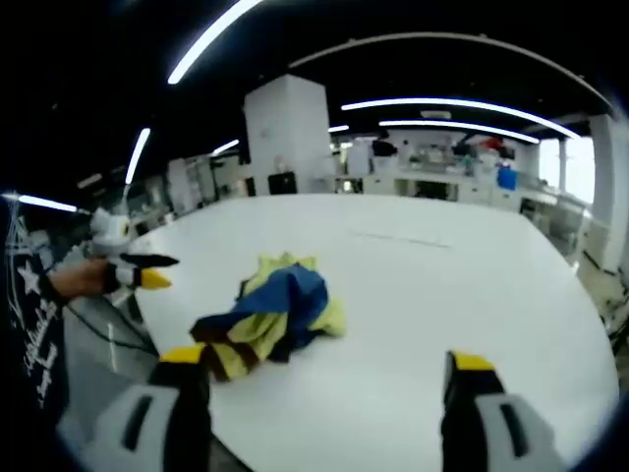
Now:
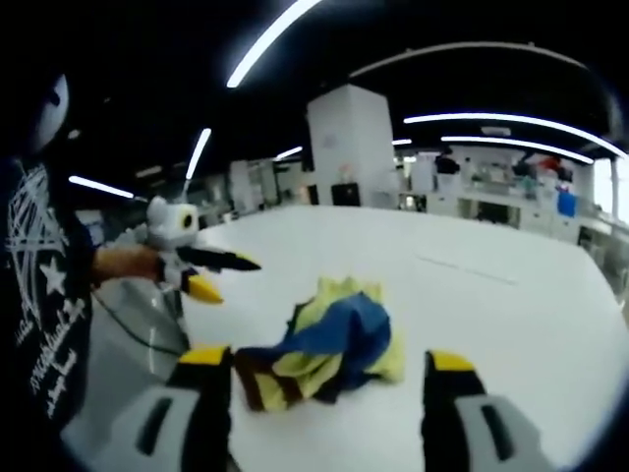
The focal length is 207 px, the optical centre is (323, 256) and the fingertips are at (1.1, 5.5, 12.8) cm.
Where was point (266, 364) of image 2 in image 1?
[222, 333]
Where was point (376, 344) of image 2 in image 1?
[316, 303]
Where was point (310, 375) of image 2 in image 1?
[261, 337]
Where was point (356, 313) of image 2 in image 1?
[293, 278]
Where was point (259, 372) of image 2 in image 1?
[217, 341]
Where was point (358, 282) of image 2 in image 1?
[294, 256]
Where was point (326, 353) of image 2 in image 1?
[272, 316]
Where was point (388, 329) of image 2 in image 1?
[325, 290]
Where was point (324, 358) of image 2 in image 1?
[272, 320]
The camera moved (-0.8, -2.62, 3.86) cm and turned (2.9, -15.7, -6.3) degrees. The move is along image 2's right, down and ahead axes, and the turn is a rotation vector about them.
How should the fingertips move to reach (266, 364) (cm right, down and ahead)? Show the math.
In image 1: (222, 333)
Lens distortion: too large to triangulate
Depth by eye ≈ 20.9 cm
Right of the camera ≈ -6.5 cm
Down from the camera ≈ 12.4 cm
From the fingertips = (right, down, depth) - fingertips = (-6.5, 12.4, 20.9) - (1.1, 5.5, 12.8) = (-7.6, 6.9, 8.1) cm
Between the fingers? no
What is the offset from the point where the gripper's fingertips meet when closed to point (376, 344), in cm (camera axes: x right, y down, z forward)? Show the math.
In image 1: (316, 303)
Lens distortion: too large to triangulate
Depth by eye ≈ 23.3 cm
Right of the camera ≈ 6.6 cm
Down from the camera ≈ 10.9 cm
From the fingertips = (right, down, depth) - fingertips = (6.6, 10.9, 23.3) - (1.1, 5.5, 12.8) = (5.5, 5.4, 10.5) cm
Between the fingers? no
